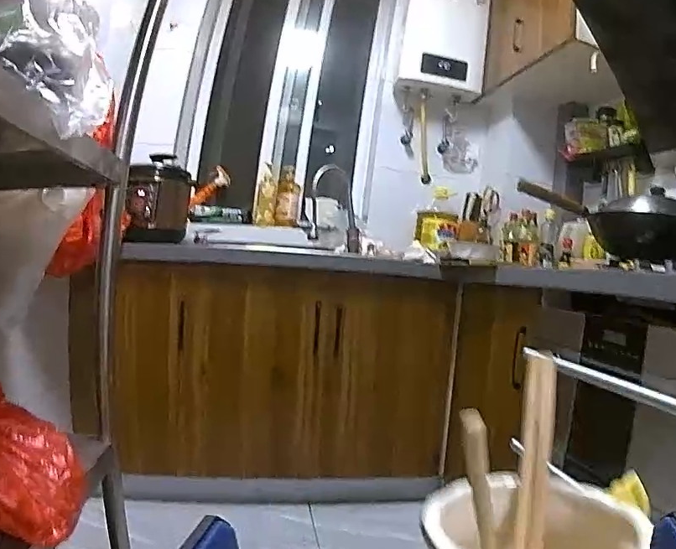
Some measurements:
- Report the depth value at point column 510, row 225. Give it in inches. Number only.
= 72.8
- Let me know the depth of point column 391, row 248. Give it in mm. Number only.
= 2088
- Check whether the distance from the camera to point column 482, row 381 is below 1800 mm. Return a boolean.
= True
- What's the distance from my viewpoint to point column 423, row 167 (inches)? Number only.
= 83.5
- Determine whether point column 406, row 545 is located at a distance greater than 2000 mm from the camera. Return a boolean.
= False
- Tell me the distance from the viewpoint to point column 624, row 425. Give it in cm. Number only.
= 74.8
